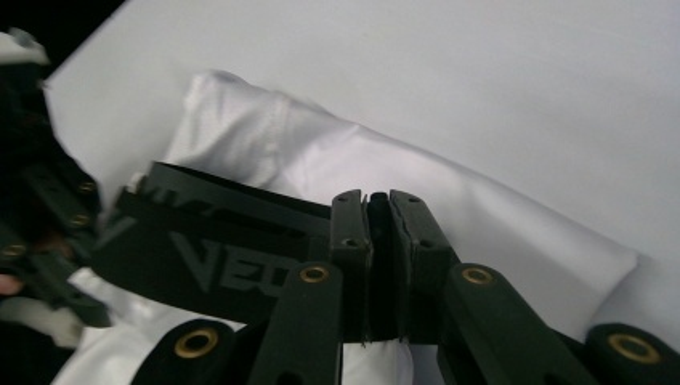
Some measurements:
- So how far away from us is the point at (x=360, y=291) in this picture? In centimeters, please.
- Approximately 7.5 cm.
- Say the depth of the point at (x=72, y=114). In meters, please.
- Approximately 0.386 m.
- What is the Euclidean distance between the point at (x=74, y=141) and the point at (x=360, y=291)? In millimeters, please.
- Approximately 395 mm.
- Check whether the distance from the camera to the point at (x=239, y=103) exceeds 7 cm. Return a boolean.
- True
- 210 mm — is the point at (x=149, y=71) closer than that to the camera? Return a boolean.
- False
